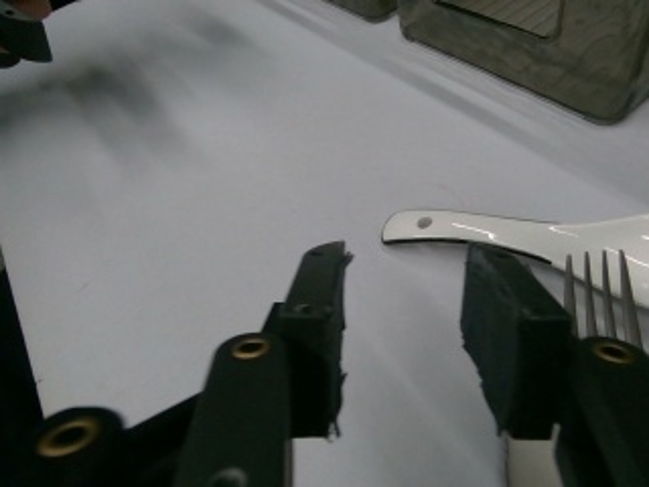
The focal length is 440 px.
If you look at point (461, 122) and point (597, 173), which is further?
point (461, 122)

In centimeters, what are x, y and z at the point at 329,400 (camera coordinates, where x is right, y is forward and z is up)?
(0.1, 7.3, -2.6)

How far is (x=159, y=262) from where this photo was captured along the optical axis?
0.219 metres

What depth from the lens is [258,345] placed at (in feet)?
0.232

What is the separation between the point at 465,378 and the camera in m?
0.145

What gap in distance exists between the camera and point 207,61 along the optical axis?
32.5 cm

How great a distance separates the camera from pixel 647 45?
0.532 ft

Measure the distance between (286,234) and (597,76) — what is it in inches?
5.97

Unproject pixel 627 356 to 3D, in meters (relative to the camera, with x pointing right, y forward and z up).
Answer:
(0.046, 0.063, -0.017)

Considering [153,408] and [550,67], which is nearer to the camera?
[153,408]

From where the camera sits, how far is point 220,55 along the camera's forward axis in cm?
32.5

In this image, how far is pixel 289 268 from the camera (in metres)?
0.194

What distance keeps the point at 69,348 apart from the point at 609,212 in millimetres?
235

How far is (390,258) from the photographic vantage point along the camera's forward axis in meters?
0.181

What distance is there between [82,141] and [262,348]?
0.293m

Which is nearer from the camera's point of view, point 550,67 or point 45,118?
point 550,67

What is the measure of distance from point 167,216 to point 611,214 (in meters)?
0.207

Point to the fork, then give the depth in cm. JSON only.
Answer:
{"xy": [609, 299], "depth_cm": 13.9}
